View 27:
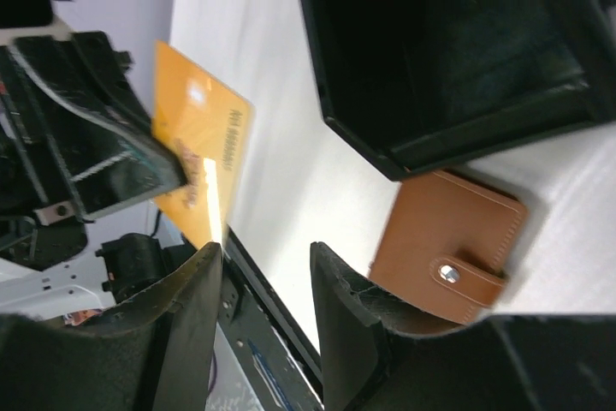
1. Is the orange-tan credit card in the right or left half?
Left
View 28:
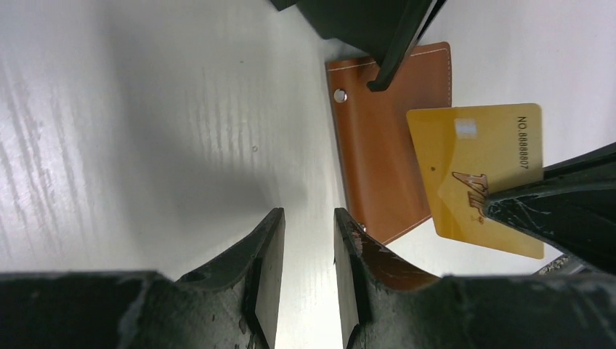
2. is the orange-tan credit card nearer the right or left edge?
Right
